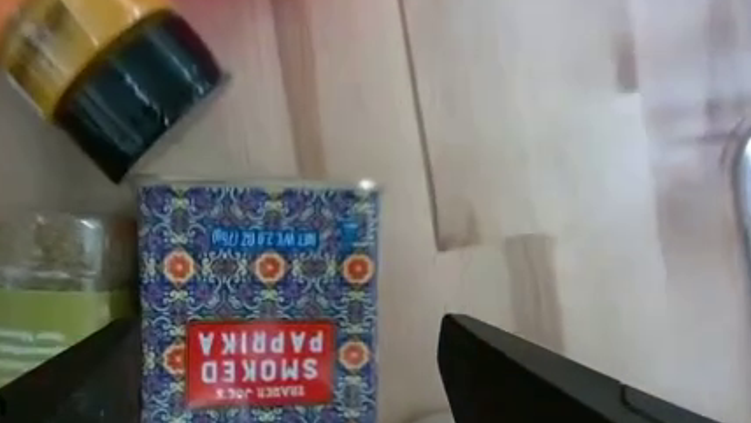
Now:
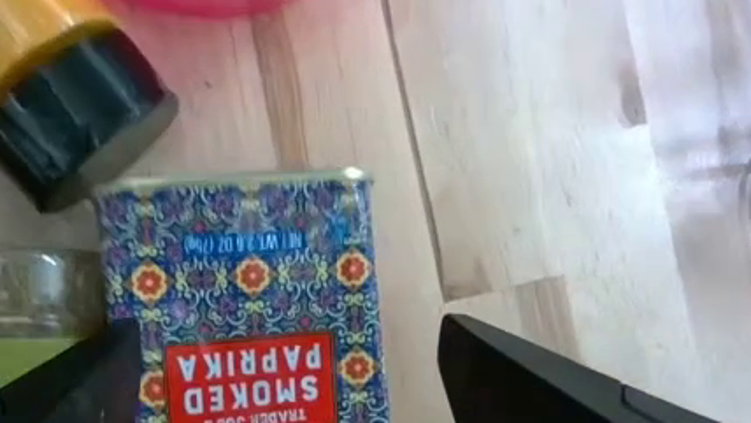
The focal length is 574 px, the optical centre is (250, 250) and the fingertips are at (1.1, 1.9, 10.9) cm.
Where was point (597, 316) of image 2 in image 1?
[579, 272]
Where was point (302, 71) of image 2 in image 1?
[315, 30]
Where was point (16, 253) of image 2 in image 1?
[58, 216]
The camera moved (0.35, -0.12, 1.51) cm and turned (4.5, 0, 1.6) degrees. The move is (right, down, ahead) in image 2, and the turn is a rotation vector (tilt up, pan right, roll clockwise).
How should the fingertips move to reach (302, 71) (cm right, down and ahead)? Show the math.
In image 1: (315, 30)
Lens distortion: small
Corrected for the turn = (315, 30) rotated by (-4.5, 0, -1.6) degrees = (308, 79)
Parallax in y = 79 - 71 = 8 px, too small to triangulate
Estimated depth ~ 17.4 cm
Right of the camera = (x - centre x) * depth / focal length = (302 - 250) * 17.4 / 574 = 1.6 cm
Down from the camera = (y - centre y) * depth / focal length = (71 - 250) * 17.4 / 574 = -5.4 cm
From the fingertips = (right, down, depth) - fingertips = (1.6, -5.4, 17.4) - (1.1, 1.9, 10.9) = (0.5, -7.3, 6.5) cm
Would the fingertips close on that exact spot? no
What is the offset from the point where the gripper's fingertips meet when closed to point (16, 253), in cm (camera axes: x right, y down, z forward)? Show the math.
In image 1: (58, 216)
Lens distortion: small
Corrected for the turn = (58, 216) rotated by (-4.5, 0, -1.6) degrees = (58, 266)
Parallax in x = 58 - 16 = 42 px
Pixels from centre = 58 - 250 = -192 px
Depth = (focal length * move right - pixels from centre * move ahead) / parallax = (574 * 0.35 - (-192) * 1.51) / 42 = (200.9 - (-289.92)) / 42 = 490.82 / 42 = 11.7 cm
Right of the camera = (x - centre x) * depth / focal length = (16 - 250) * 11.7 / 574 = -4.8 cm
Down from the camera = (y - centre y) * depth / focal length = (253 - 250) * 11.7 / 574 = 0.1 cm
From the fingertips = (right, down, depth) - fingertips = (-4.8, 0.1, 11.7) - (1.1, 1.9, 10.9) = (-5.9, -1.8, 0.8) cm
Would the fingertips close on that exact spot? no
